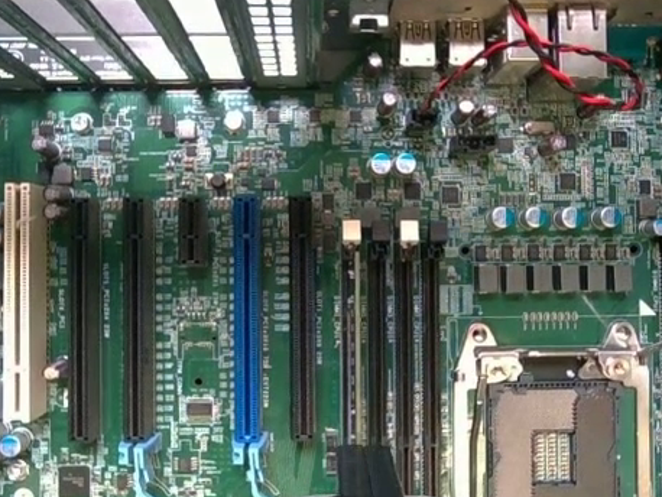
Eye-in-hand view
The straight-line distance between the CPU socket @ (552, 439) and the surface at (353, 364) is 8.2 cm.
The straight-line distance between the surface at (208, 231) and the surface at (22, 315) is 7.2 cm.
The straight-line distance between the surface at (104, 395) and the surface at (32, 483) is 4.3 cm.
The straight-line distance between the surface at (184, 354) and the surface at (205, 425) is 2.8 cm.
The picture puts the surface at (184, 354) at a depth of 21.5 cm.
Looking through the camera, the CPU socket @ (552, 439) is about 21.7 cm away.
